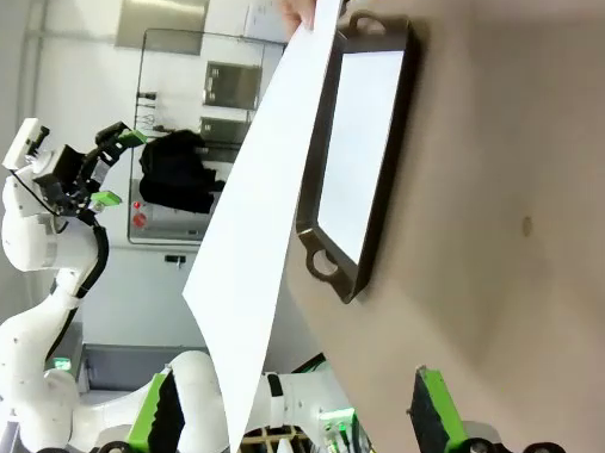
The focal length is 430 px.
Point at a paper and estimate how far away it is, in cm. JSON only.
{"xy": [364, 107], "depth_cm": 59.5}
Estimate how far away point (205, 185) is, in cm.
416.0
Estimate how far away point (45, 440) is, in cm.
70.0
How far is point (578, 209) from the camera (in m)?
0.261
